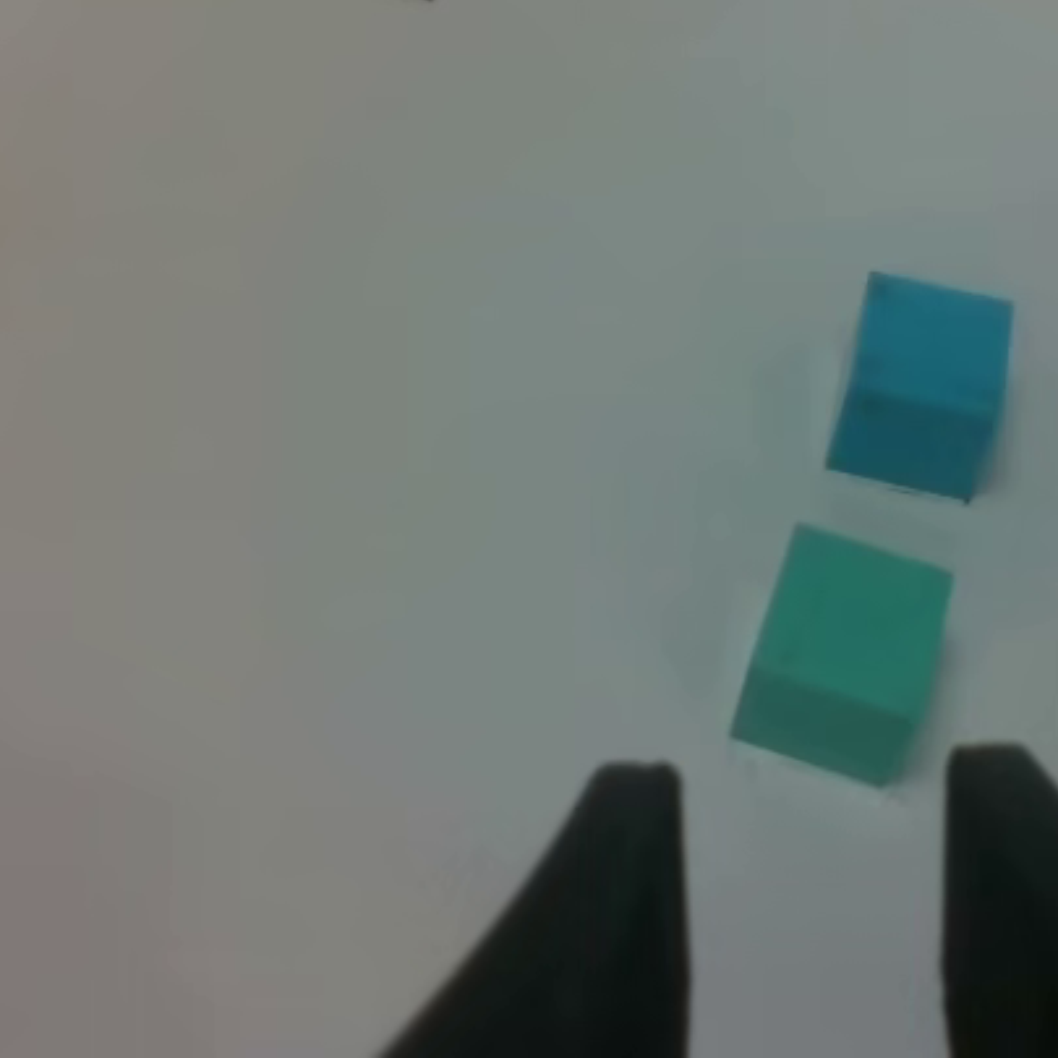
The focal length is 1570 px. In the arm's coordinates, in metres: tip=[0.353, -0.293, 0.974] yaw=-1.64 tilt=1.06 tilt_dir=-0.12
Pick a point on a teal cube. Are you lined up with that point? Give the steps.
Teal cube: pixel (842, 651)
Spot straight below the gripper: below the picture
Gap right in the picture ≈ 0.039 m
Gap up in the picture ≈ 0.134 m
Picture right, in the arm's axes = (cos(yaw), sin(yaw)) = (cos(-1.64), sin(-1.64)) = (-0.069, -0.998)
Picture up, in the arm's axes = (-sin(yaw), cos(yaw)) = (0.998, -0.069)
Move = gap right · picture right + gap up · picture up = 0.039 · (-0.069, -0.998) + 0.134 · (0.998, -0.069) = (0.131, -0.048) m
Goal = tip + move = (0.353, -0.293) + (0.131, -0.048) = (0.484, -0.341) m
Distance to move = √(0.131² + (-0.048)²) = 0.140 m
Lined up (within 0.02 m)? 0.140 ≥ 0.02, so no
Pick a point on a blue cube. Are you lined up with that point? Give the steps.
Blue cube: pixel (926, 387)
Spot straight below the gripper: below the picture
Gap right in the picture ≈ 0.063 m
Gap up in the picture ≈ 0.212 m
Picture right, in the arm's axes = (cos(yaw), sin(yaw)) = (cos(-1.64), sin(-1.64)) = (-0.069, -0.998)
Picture up, in the arm's axes = (-sin(yaw), cos(yaw)) = (0.998, -0.069)
Move = gap right · picture right + gap up · picture up = 0.063 · (-0.069, -0.998) + 0.212 · (0.998, -0.069) = (0.207, -0.078) m
Goal = tip + move = (0.353, -0.293) + (0.207, -0.078) = (0.560, -0.371) m
Distance to move = √(0.207² + (-0.078)²) = 0.221 m
Lined up (within 0.02 m)? 0.221 ≥ 0.02, so no
